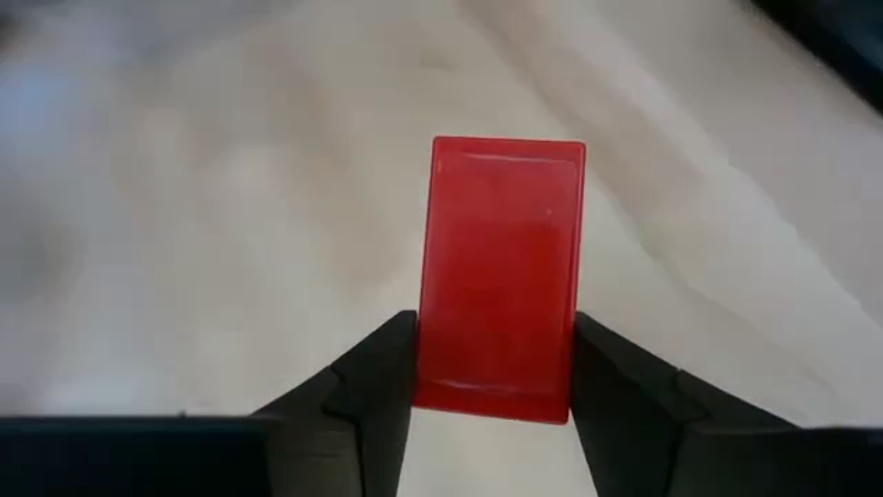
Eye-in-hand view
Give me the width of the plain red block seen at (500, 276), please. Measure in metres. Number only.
0.034
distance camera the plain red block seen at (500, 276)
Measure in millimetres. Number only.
99
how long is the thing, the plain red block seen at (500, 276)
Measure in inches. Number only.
2.4
